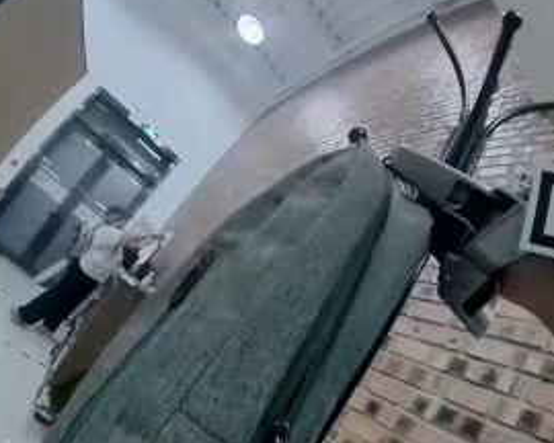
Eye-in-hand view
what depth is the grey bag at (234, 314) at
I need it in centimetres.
Roughly 13.5 cm
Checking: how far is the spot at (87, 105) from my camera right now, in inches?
Roughly 167.3 in
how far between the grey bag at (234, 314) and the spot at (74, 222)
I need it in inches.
Roughly 191.9 in
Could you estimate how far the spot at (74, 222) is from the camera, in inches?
Roughly 160.5 in
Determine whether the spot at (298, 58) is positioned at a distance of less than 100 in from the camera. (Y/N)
N
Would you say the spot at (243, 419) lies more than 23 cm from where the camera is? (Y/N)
N
